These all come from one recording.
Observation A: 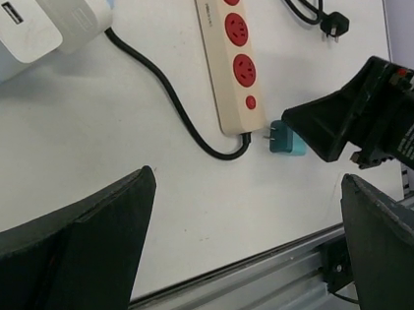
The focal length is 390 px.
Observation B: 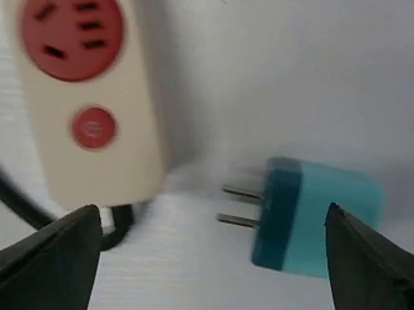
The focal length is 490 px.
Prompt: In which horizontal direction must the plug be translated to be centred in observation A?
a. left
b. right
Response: a

